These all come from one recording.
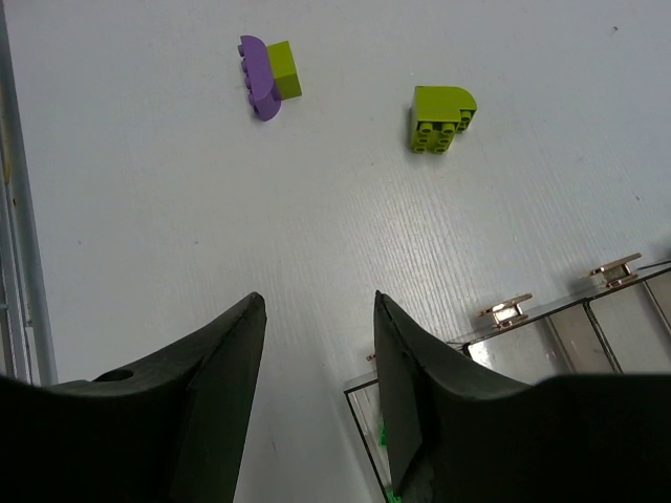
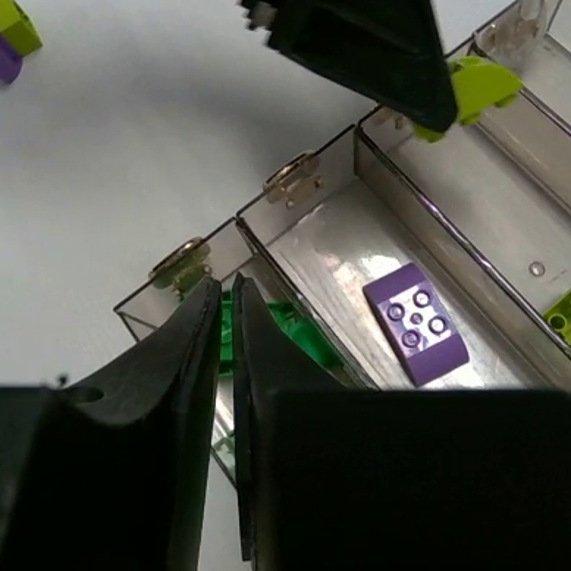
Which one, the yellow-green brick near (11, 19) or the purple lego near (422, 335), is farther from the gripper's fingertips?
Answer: yellow-green brick
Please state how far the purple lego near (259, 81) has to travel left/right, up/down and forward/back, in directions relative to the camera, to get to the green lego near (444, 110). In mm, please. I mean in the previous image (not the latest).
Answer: right: 141; down: 33; back: 26
